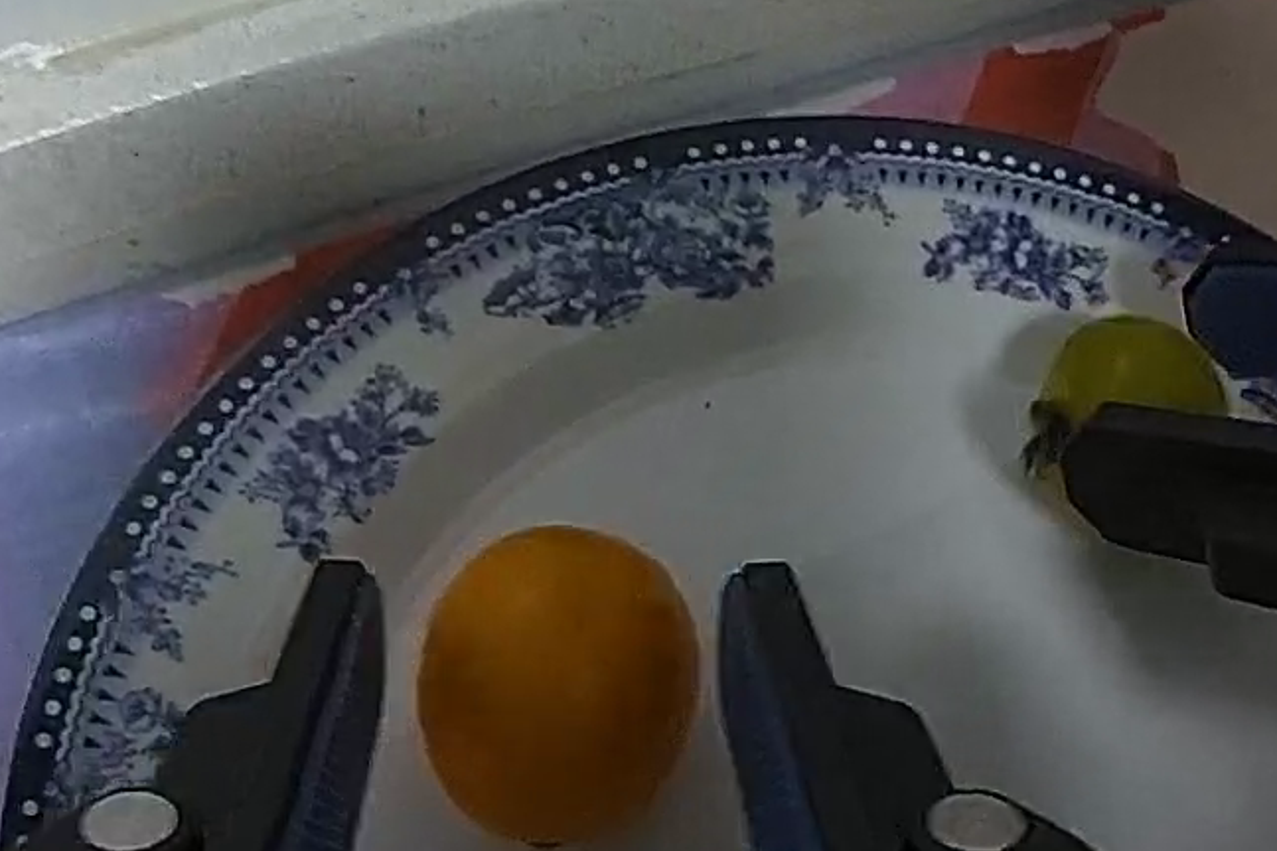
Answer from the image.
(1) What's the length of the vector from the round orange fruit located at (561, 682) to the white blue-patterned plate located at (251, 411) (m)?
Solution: 0.072 meters
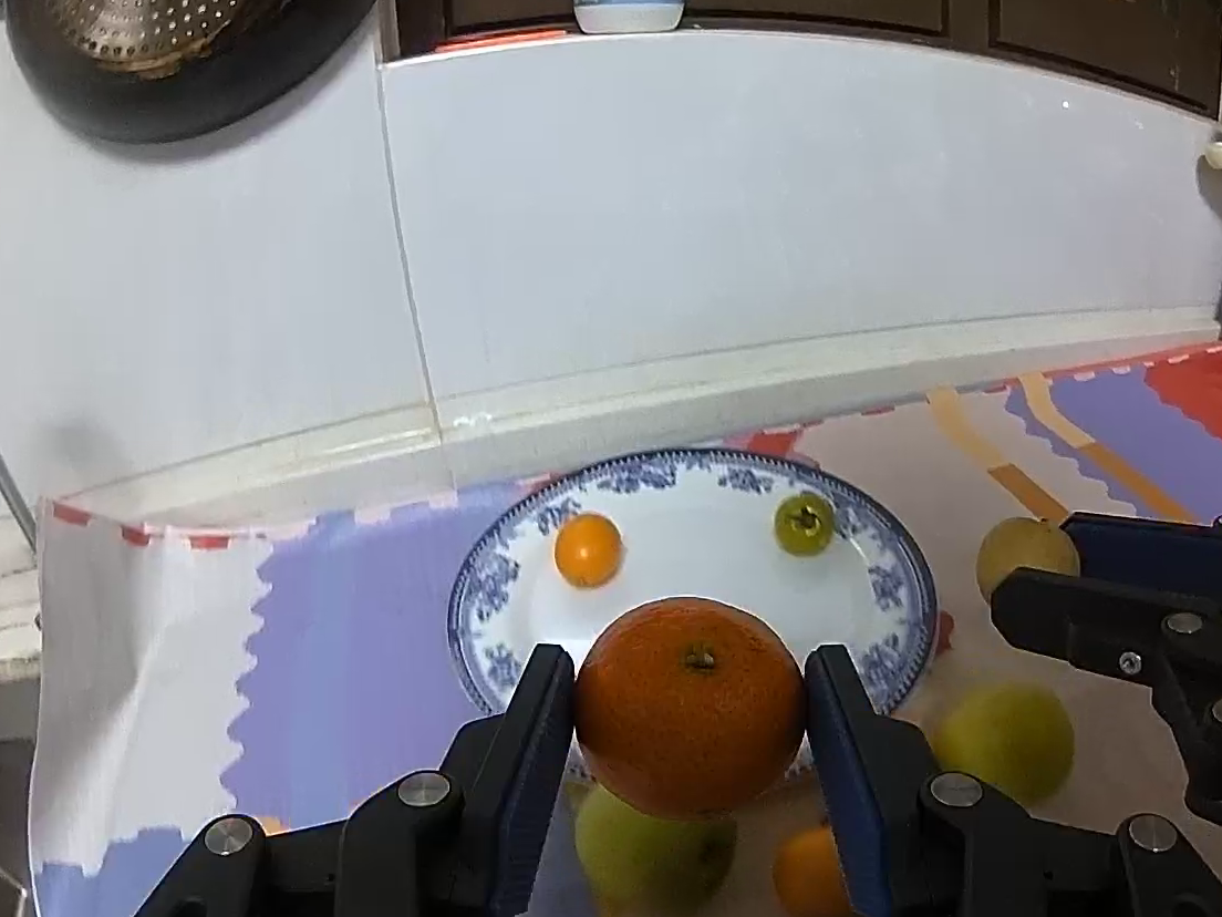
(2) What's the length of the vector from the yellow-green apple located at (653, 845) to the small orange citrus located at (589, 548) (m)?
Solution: 0.159 meters
